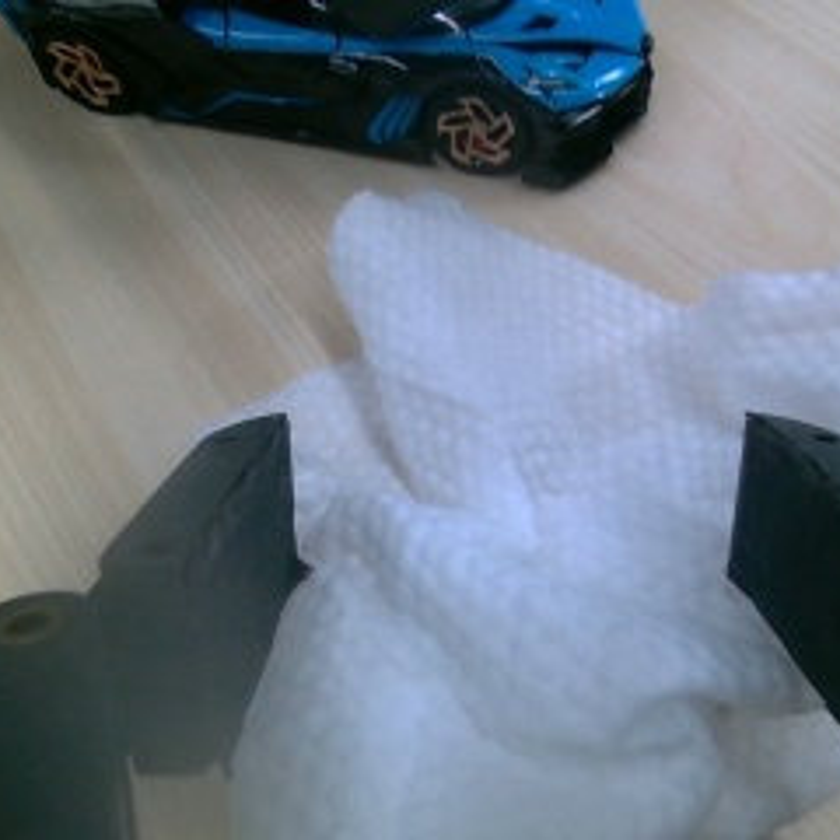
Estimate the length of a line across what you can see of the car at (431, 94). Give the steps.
Physical size ≈ 13.4 cm
Endpoints: (61, 94), (649, 94)
Apparent size = 649 - 61 = 588 px
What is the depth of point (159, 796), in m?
0.103
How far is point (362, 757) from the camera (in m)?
0.079
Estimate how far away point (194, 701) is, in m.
0.066
